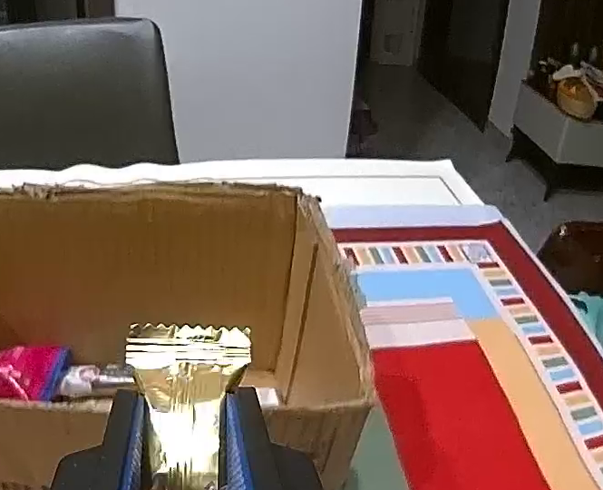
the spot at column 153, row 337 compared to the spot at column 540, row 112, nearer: the spot at column 153, row 337
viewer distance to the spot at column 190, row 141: 1.398m
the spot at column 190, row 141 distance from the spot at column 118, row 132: 0.584m
